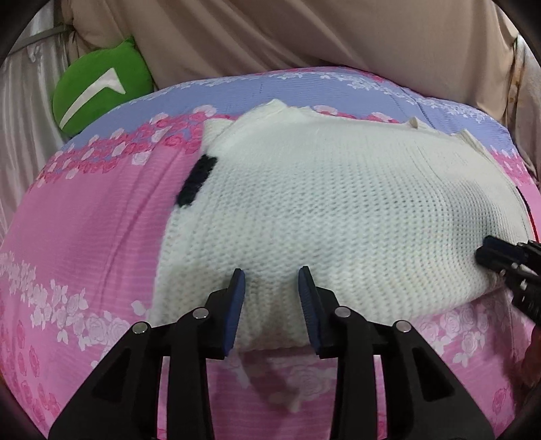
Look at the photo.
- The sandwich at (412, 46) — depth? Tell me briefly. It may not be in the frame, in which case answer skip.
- skip
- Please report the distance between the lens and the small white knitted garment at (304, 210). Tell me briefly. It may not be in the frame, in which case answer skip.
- It's about 13.8 cm away.
